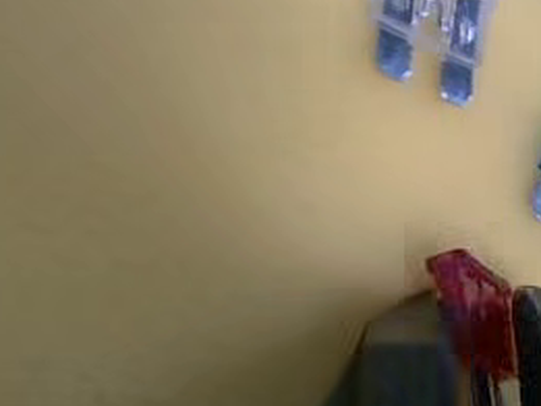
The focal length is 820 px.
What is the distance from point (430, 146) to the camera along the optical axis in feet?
0.336

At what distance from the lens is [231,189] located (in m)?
0.091

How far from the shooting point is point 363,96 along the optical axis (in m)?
0.100

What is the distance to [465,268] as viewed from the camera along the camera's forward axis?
9.8cm

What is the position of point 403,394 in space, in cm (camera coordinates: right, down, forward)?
(1.2, 1.7, 7.0)

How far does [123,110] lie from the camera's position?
0.289 ft

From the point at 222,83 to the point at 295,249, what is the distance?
0.066 ft

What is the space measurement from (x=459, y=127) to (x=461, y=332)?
27 millimetres

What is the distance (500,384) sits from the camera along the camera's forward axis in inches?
3.91

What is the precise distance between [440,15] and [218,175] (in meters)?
0.037

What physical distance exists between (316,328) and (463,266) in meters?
0.021

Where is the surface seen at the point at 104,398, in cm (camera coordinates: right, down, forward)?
(-1.6, 1.9, 8.1)

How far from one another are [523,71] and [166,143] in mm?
54

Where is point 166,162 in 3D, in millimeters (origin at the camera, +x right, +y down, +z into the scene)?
(-10, -4, 88)

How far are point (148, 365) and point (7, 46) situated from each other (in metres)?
0.034

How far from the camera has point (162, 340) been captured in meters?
0.084

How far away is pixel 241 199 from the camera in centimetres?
9.1

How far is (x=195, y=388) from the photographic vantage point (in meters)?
0.084
